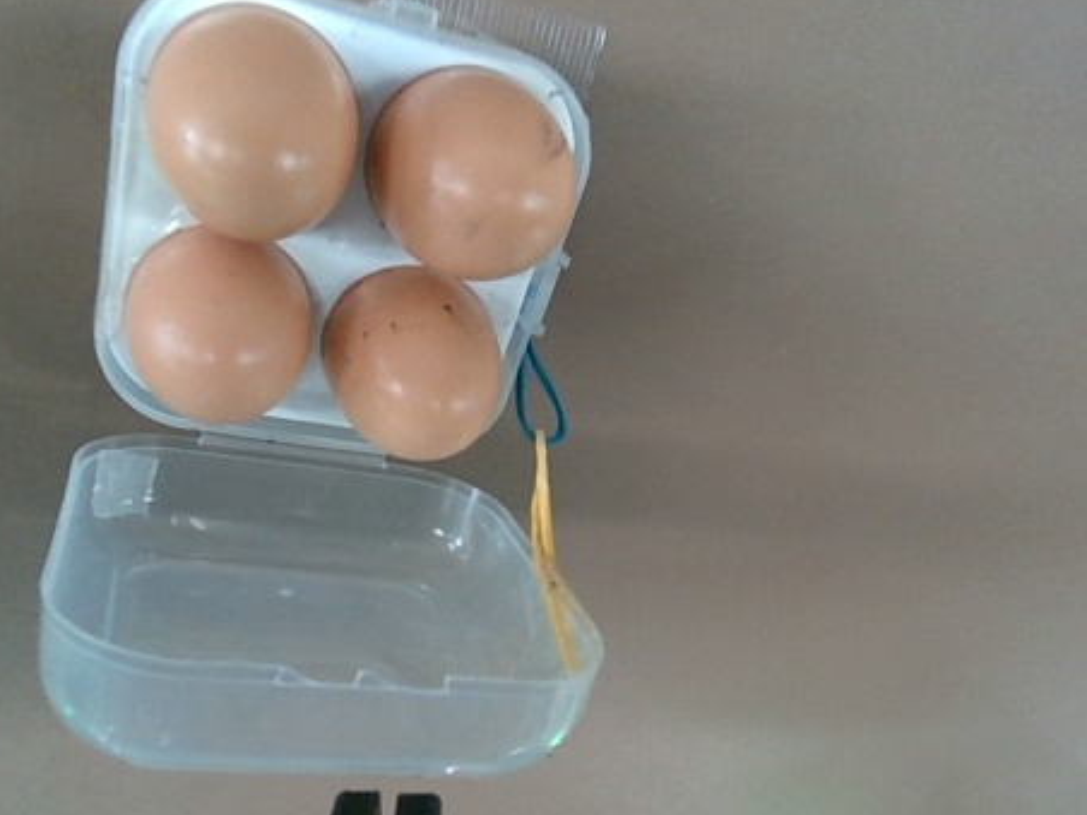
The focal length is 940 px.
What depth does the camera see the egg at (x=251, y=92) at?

17.8 centimetres

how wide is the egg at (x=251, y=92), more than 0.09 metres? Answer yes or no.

no

